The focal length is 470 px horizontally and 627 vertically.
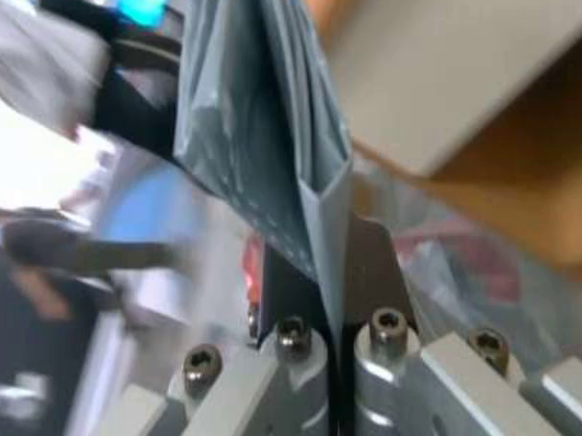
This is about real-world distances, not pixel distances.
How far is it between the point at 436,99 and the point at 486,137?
196mm

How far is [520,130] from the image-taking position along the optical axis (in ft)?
2.009

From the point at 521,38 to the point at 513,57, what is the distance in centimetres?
1.5

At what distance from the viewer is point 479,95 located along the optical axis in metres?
0.398

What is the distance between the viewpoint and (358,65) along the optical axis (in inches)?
15.08

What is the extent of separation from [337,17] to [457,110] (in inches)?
5.33

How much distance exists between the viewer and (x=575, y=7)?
13.03 inches

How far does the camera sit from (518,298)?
2.162 feet

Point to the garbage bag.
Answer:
(255, 110)

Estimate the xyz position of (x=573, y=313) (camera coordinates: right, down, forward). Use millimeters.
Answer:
(345, 87, 580)

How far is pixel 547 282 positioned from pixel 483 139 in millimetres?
182

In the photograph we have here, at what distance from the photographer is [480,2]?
33.5 cm

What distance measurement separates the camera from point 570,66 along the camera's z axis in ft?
1.882

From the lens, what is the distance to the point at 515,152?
1.930 feet

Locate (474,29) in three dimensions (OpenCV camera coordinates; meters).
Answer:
(0.140, -0.109, 0.352)
